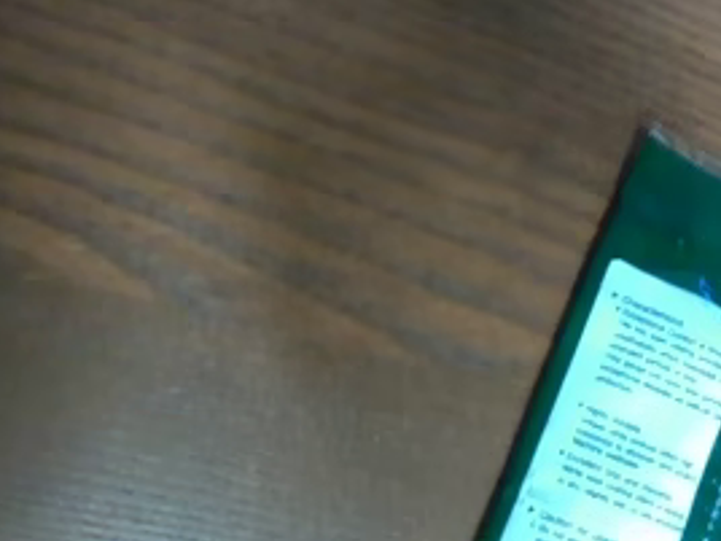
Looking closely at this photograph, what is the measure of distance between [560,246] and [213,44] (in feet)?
0.382

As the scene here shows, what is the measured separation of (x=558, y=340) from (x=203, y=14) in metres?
0.140

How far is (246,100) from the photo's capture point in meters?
0.266

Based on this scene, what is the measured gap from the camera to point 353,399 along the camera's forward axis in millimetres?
257

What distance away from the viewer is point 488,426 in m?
0.259

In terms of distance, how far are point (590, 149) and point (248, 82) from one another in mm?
104

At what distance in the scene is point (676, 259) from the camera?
0.261 metres

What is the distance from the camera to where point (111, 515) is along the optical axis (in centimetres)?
24.9

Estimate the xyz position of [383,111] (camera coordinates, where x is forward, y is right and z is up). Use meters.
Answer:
(0.268, 0.008, 0.047)

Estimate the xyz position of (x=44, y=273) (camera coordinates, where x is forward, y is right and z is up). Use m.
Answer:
(0.256, -0.082, -0.001)

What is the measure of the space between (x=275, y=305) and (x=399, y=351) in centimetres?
3.7

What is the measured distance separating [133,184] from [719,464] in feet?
0.615

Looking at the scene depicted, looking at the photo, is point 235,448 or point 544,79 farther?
point 544,79

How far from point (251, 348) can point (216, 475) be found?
0.036 meters

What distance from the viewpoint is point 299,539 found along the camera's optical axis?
25.1 cm

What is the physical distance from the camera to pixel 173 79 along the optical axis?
0.265 metres

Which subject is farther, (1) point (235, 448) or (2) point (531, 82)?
(2) point (531, 82)

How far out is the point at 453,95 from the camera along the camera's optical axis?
0.889ft

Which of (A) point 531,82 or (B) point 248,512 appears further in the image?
(A) point 531,82

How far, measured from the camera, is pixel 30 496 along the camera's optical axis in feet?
0.814

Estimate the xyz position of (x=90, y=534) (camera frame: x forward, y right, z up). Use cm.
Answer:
(24.8, -7.1, -7.1)
